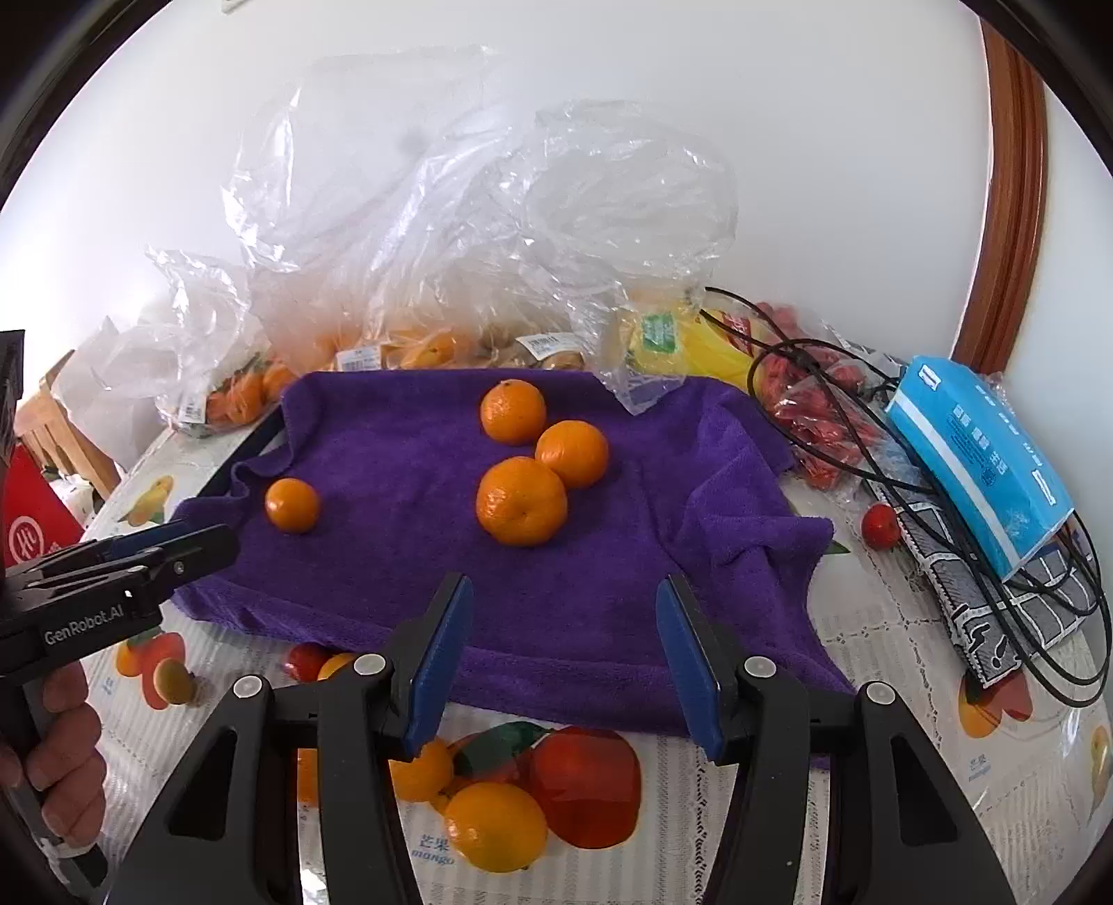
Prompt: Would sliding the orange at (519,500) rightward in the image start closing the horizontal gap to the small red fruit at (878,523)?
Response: Yes.

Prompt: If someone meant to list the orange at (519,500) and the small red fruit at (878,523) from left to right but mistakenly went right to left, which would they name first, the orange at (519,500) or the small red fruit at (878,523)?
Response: The small red fruit.

